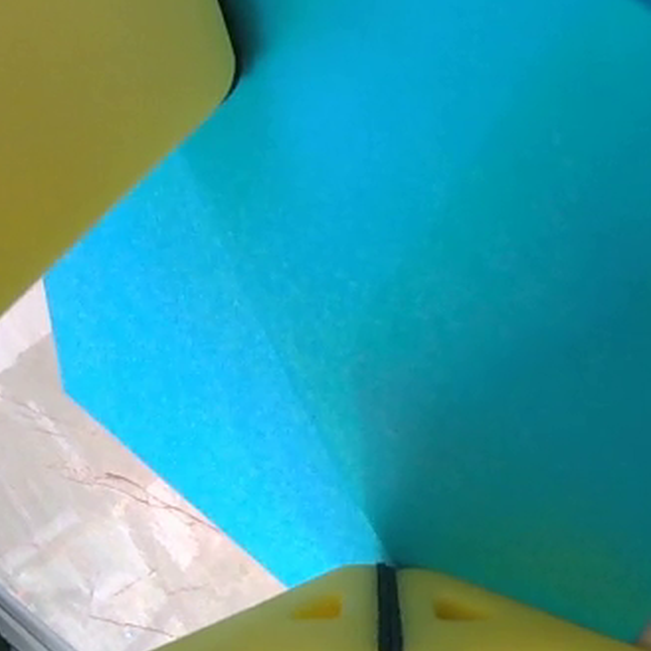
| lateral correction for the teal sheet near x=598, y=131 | Right |
